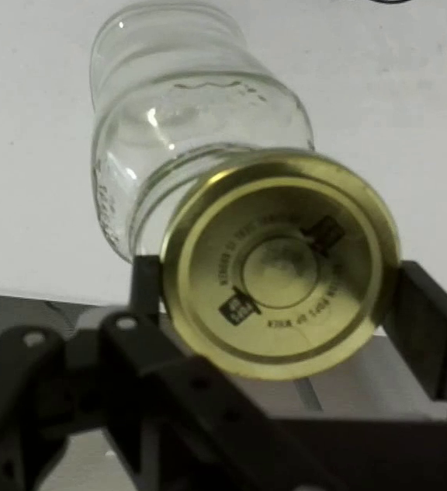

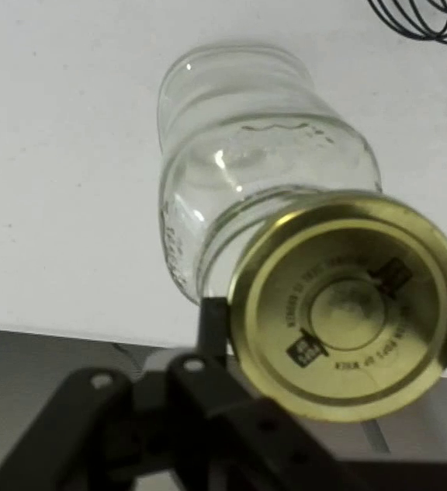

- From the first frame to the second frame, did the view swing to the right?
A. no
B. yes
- A
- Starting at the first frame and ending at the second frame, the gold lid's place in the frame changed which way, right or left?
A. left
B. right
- B
